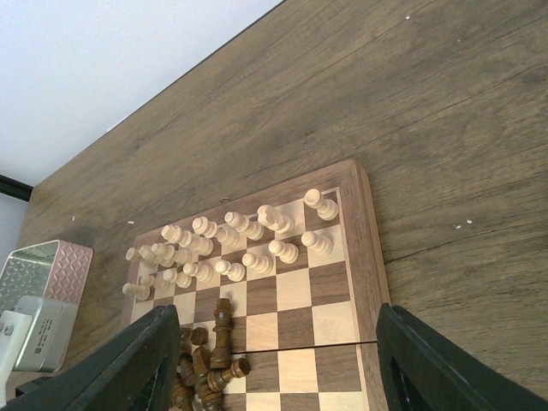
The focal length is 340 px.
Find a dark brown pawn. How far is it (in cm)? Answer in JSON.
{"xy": [221, 360], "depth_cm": 25.9}
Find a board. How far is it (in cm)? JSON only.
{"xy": [314, 303], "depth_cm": 24.9}
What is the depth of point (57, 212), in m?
0.633
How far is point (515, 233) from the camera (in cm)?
21.7
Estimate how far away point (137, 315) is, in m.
0.356
